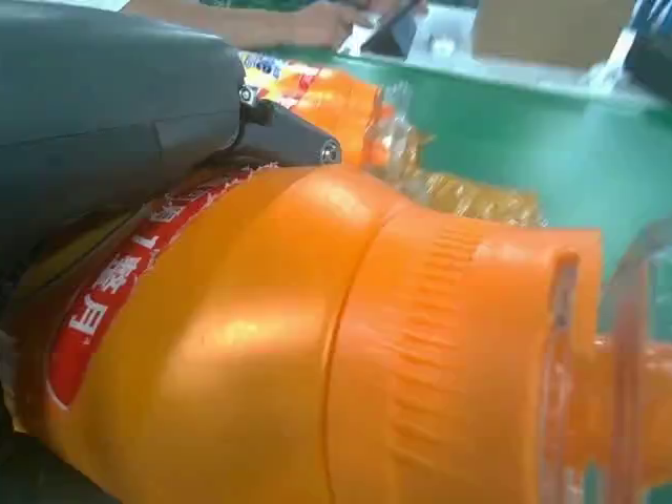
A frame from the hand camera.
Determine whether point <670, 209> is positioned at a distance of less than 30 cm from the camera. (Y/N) N.
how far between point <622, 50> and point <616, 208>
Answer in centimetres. Roughly 46.0 cm.
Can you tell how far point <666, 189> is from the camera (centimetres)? Roughly 43.1 cm.
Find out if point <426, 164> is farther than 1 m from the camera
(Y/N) N.
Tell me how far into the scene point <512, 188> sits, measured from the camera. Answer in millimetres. Roughly 417 mm.
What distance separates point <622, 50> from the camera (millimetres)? Roughly 713 mm.
